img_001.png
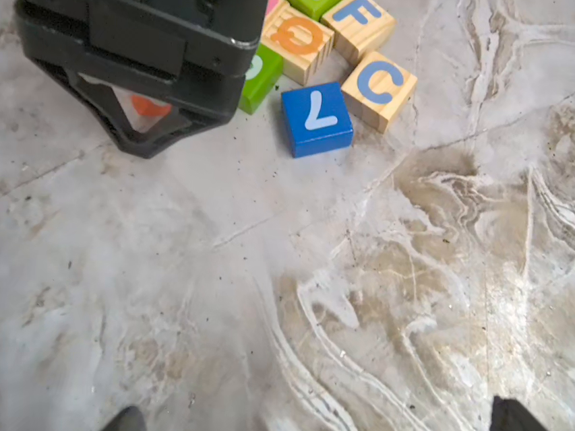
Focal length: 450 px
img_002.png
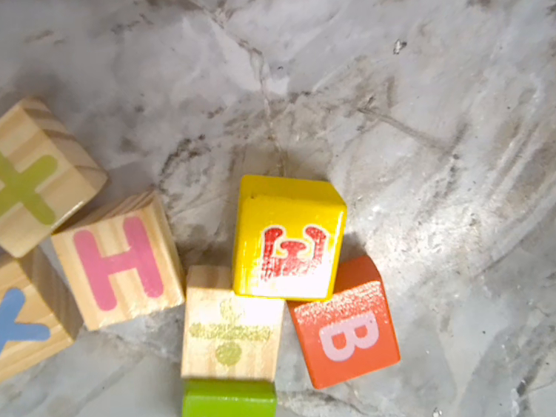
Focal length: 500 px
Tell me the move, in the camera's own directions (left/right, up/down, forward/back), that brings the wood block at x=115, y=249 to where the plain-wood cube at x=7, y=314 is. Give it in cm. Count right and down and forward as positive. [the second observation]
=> [-3.1, +1.7, +0.3]
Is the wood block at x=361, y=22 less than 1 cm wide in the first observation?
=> No
